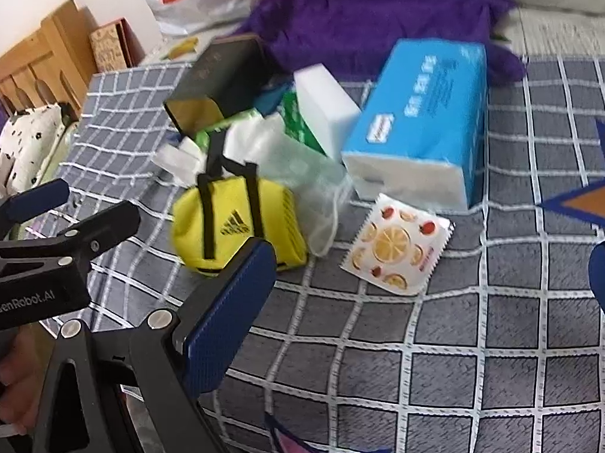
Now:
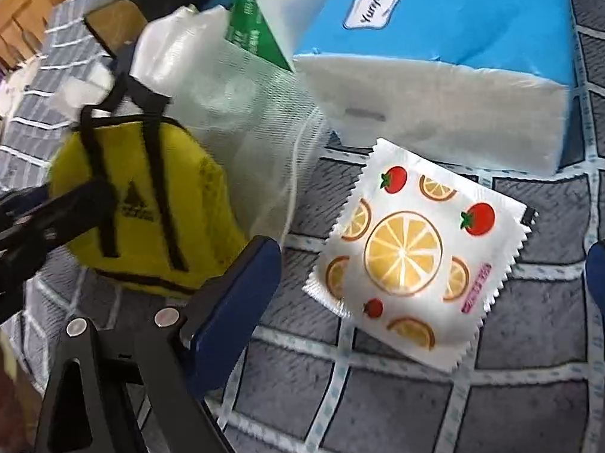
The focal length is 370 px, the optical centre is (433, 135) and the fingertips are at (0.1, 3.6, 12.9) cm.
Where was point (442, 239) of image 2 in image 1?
[410, 237]
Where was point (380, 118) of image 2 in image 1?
[381, 183]
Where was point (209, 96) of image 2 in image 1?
[280, 169]
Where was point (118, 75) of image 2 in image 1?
[214, 153]
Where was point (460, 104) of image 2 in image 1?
[418, 177]
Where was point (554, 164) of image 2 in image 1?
[466, 205]
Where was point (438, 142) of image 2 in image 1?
[408, 195]
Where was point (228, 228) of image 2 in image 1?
[298, 237]
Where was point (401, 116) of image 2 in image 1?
[391, 183]
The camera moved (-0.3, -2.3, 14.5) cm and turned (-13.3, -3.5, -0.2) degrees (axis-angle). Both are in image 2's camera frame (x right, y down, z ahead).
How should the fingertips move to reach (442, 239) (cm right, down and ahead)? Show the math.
Match in image 1: (410, 237)
Lens distortion: small
With the camera's turn undone = (410, 237) rotated by (13.3, 3.5, 0.2) degrees = (433, 148)
Shift in y = 148 - 239 = -91 px
Pixels from centre = 148 - 135 = 13 px
Depth = (focal length * move down - pixels from centre * move ahead) / shift = (370 * (-2.3) - 13 * 14.5) / (-91) = (-851 - 188.5) / (-91) = -1039.5 / (-91) = 11.4 cm
Right of the camera = (x - centre x) * depth / focal length = (442 - 433) * 11.4 / 370 = 0.3 cm
Down from the camera = (y - centre y) * depth / focal length = (239 - 135) * 11.4 / 370 = 3.2 cm
From the fingertips = (right, down, depth) - fingertips = (0.3, 3.2, 11.4) - (0.1, 3.6, 12.9) = (0.2, -0.4, -1.5) cm
Between the fingers? yes
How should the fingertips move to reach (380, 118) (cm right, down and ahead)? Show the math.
Match in image 1: (381, 183)
Lens distortion: small
With the camera's turn undone = (381, 183) rotated by (13.3, 3.5, 0.2) degrees = (404, 97)
Shift in x = 404 - 380 = 24 px
Pixels from centre = 404 - 433 = -29 px
Depth = (focal length * move right - pixels from centre * move ahead) / shift = (370 * (-0.3) - (-29) * 14.5) / 24 = (-111 - (-420.5)) / 24 = 309.5 / 24 = 12.9 cm
Right of the camera = (x - centre x) * depth / focal length = (380 - 433) * 12.9 / 370 = -1.8 cm
Down from the camera = (y - centre y) * depth / focal length = (118 - 135) * 12.9 / 370 = -0.6 cm
From the fingertips = (right, down, depth) - fingertips = (-1.8, -0.6, 12.9) - (0.1, 3.6, 12.9) = (-1.9, -4.2, 0.0) cm
Between the fingers? no
